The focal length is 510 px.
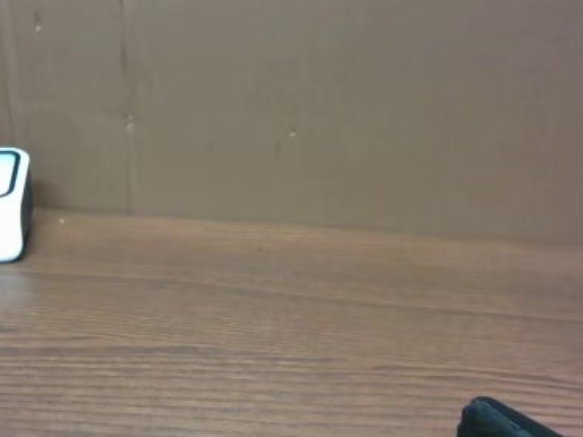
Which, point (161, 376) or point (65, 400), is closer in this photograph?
point (65, 400)

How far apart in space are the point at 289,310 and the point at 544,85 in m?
0.367

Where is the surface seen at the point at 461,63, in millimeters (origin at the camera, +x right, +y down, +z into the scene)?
(175, -162, 573)

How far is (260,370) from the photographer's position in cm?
38.2

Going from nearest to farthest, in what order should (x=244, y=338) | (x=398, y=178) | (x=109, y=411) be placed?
(x=109, y=411), (x=244, y=338), (x=398, y=178)

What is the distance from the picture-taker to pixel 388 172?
0.618m

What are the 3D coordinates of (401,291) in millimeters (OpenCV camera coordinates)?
(104, 72, 514)

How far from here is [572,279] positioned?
576 millimetres

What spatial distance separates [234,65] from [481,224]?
0.346 meters

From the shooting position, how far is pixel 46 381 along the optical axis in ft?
1.125

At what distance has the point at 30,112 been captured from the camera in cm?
57.6

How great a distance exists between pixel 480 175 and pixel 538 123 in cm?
7.8

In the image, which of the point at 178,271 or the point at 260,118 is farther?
the point at 260,118

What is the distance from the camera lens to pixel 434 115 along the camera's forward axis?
1.945ft

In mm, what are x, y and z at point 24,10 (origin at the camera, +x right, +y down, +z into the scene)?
(-295, -232, 532)

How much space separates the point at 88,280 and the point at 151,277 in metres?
0.061

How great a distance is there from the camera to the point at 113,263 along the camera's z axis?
0.506m

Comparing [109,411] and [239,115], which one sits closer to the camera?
[109,411]

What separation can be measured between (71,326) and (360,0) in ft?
1.398

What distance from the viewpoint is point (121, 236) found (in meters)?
0.566

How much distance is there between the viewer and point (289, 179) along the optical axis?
2.028ft

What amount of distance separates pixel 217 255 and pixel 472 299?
0.837 feet

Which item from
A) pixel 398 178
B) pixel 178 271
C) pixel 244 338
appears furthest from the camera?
pixel 398 178
